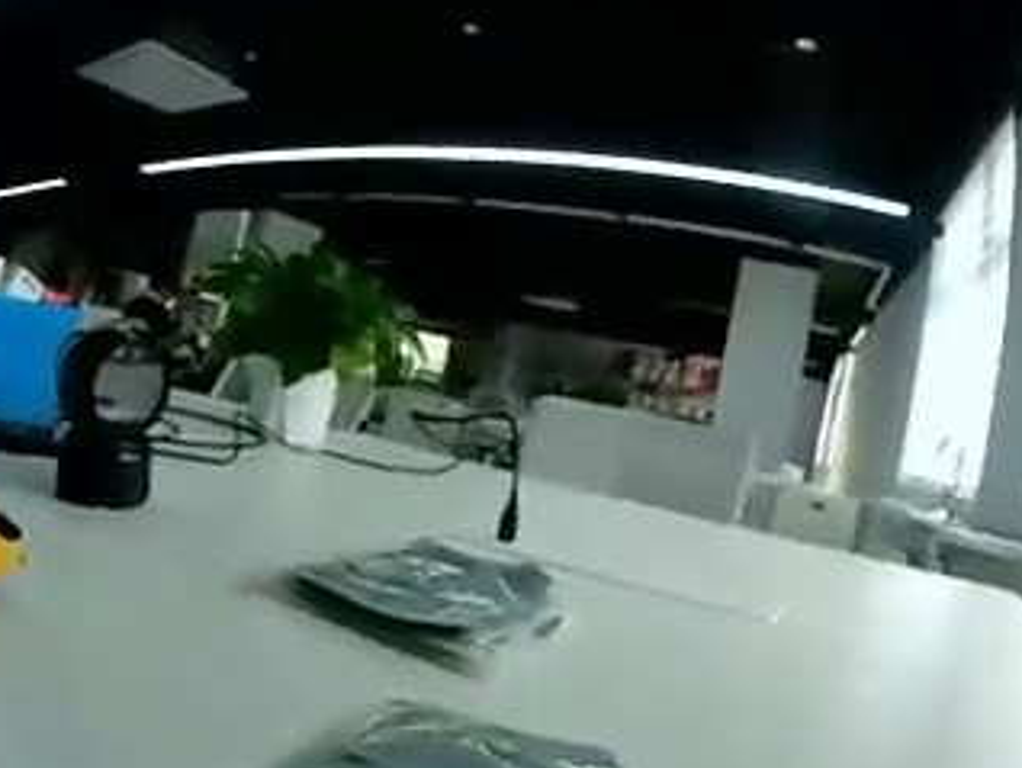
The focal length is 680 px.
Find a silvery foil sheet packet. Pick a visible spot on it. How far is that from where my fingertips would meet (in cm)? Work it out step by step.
Where the fingertips would meet: at (615, 744), depth: about 12.8 cm
Silvery foil sheet packet: at (438, 599), depth: about 38.1 cm
Forward = object depth - fingertip depth = 38.1 - 12.8 = 25.3 cm
Right of the fingertips: about -8.0 cm
Down from the fingertips: about 2.1 cm
Straight-line distance = sqrt(forward^2 + right^2 + down^2) = sqrt(25.3^2 + (-8.0)^2 + 2.1^2) = 26.6 cm
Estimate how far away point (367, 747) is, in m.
0.22
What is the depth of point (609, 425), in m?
1.31
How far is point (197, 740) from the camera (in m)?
0.20
